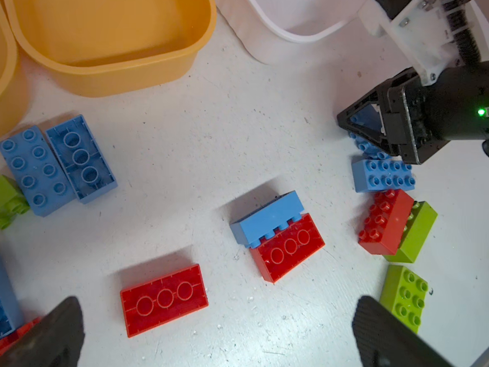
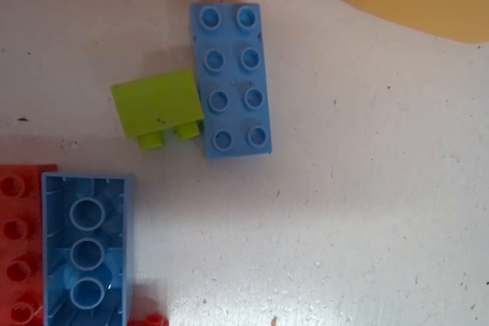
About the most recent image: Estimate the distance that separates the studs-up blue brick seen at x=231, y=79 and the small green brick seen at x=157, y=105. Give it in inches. 1.4
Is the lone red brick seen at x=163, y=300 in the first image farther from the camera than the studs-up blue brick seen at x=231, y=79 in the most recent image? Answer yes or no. Yes
